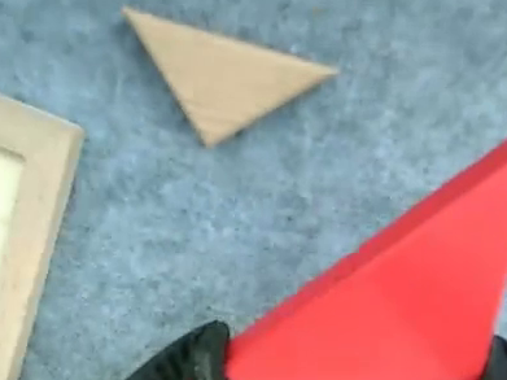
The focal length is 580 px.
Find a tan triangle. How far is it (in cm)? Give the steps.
Position in the image: (224, 82)
Opposite edges: (201, 137), (230, 37)
Span in the image = √((230 - 201)² + (137 - 37)²) = 104 px
True span ≈ 2.3 cm
Depth = focal length · true span / span in the image = 580 · 2.3 / 104 = 12.8 cm
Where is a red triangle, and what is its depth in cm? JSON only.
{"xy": [393, 335], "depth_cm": 10.6}
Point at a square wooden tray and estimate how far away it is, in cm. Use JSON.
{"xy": [42, 245], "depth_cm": 14.3}
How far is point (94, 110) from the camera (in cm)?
14.1
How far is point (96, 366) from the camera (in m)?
0.164
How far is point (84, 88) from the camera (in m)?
0.139
